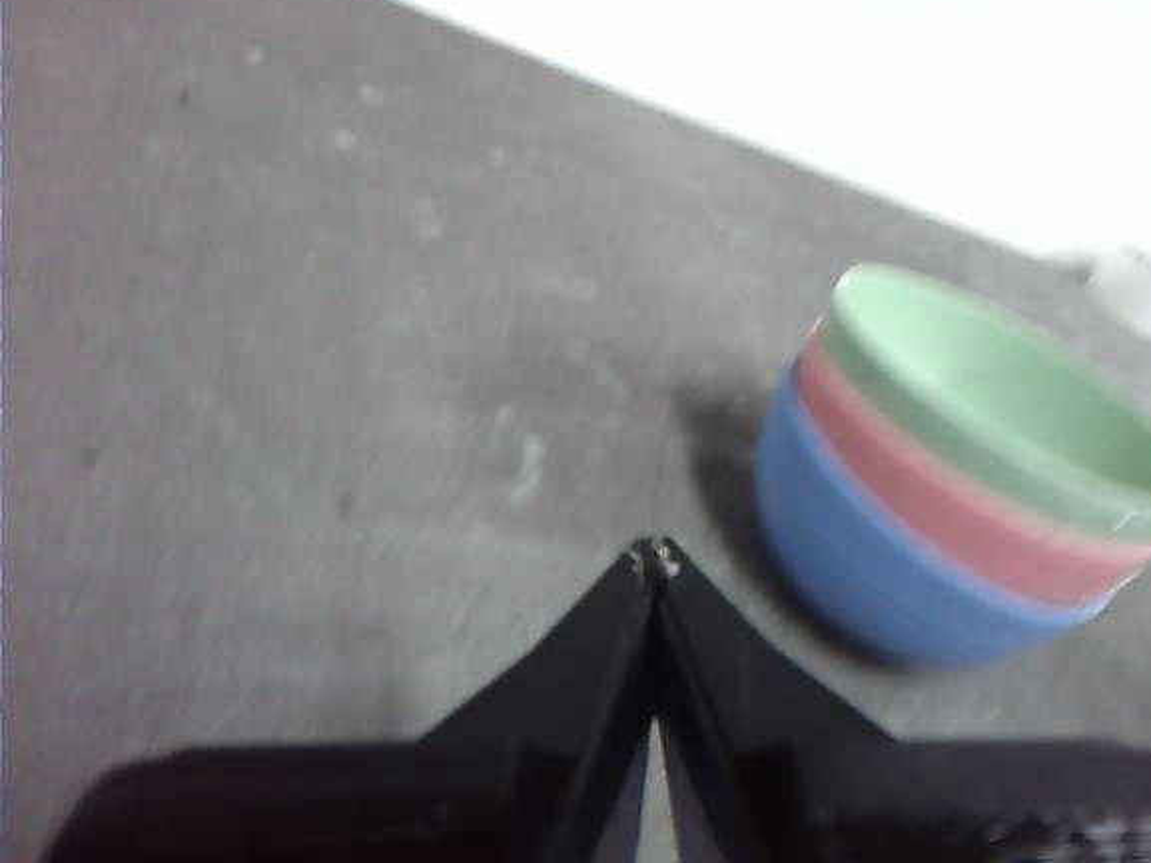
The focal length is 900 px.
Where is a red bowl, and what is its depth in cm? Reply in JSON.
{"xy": [1018, 549], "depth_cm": 29.1}
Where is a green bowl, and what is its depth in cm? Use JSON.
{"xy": [990, 393], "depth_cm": 42.2}
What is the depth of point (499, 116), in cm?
64.4
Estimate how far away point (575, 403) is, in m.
0.409
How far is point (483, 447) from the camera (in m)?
0.355
